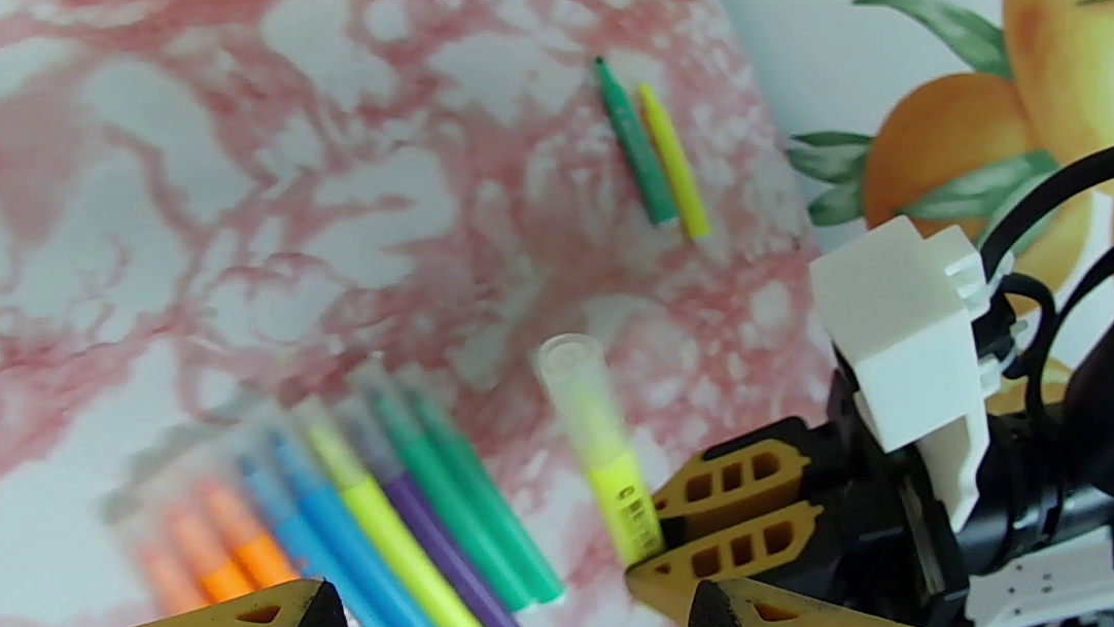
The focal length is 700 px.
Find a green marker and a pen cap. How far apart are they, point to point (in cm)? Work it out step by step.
Green marker: pixel (657, 200), depth: about 44.5 cm
Pen cap: pixel (569, 360), depth: about 16.9 cm
Offset across the image: about 10.4 cm
Depth offset = 44.5 - 16.9 = 27.6 cm
Total distance = sqrt(offset across the image^2 + depth offset^2) = sqrt(10.4^2 + 27.6^2) = 29.5 cm
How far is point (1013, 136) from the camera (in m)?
0.553
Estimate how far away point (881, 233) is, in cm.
15.7
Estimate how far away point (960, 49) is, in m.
0.567
